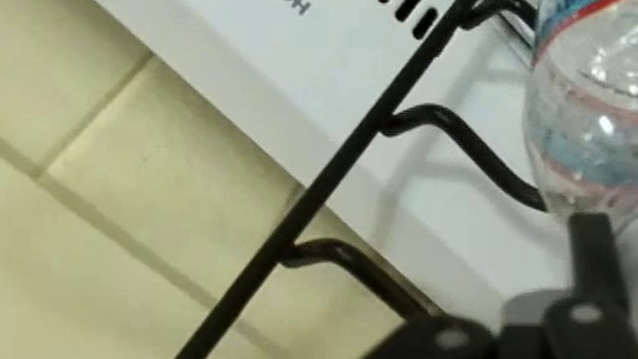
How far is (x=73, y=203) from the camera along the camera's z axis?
34.6 cm

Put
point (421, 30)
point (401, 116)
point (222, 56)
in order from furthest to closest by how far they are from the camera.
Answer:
point (421, 30) > point (222, 56) > point (401, 116)

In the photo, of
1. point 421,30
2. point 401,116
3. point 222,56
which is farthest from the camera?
point 421,30

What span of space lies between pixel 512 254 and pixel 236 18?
6.12 inches

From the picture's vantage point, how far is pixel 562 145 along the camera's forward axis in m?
0.182

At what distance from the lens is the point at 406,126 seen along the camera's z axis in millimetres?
301

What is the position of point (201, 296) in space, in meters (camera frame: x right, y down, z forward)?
(-0.043, 0.044, 0.363)

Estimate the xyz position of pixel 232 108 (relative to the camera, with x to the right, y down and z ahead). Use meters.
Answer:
(-0.033, -0.028, 0.381)

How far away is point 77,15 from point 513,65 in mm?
188

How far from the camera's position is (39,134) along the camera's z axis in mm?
353

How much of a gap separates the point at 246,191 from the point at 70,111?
0.074m

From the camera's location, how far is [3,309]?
30.5 centimetres

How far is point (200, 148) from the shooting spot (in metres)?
0.393

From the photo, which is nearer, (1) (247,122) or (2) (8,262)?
(2) (8,262)

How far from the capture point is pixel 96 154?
1.191 ft

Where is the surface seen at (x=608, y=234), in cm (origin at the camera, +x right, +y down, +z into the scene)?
(4.9, 0.9, 14.8)

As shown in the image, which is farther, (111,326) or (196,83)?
(196,83)

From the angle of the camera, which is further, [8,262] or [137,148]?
[137,148]

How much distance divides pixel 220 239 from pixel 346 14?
106mm

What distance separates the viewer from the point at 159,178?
0.374 meters

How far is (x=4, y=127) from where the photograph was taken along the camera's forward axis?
34.6cm

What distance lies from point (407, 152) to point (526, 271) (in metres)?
0.079
